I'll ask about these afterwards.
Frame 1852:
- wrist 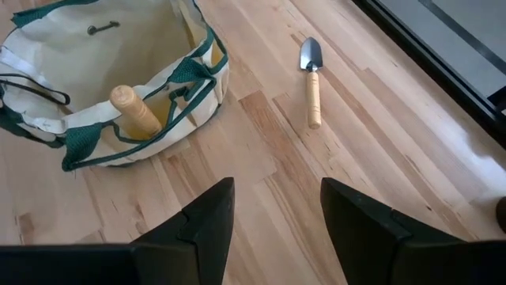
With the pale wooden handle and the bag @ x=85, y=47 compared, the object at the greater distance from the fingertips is the bag.
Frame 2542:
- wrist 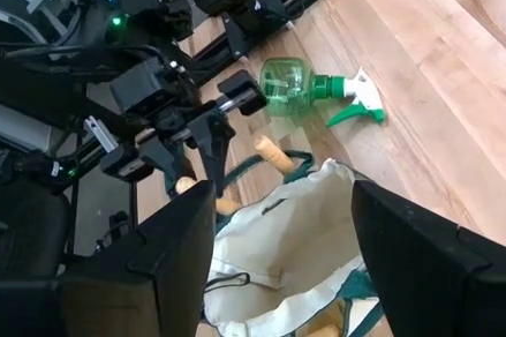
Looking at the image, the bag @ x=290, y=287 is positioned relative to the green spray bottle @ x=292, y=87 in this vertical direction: down.
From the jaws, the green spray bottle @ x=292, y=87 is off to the right as seen in the photo.
